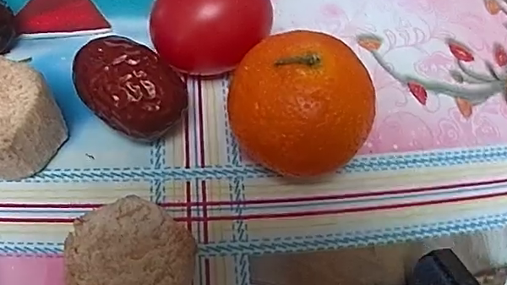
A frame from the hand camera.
Question: need width of the wrinkled red date @ (133, 91)
Give it in centimetres.
Answer: 2.1

Question: What's the biggest dimension of the wrinkled red date @ (133, 91) in centimetres?
Answer: 3.0

Question: The wrinkled red date @ (133, 91) — depth in centimetres?
Answer: 12.3

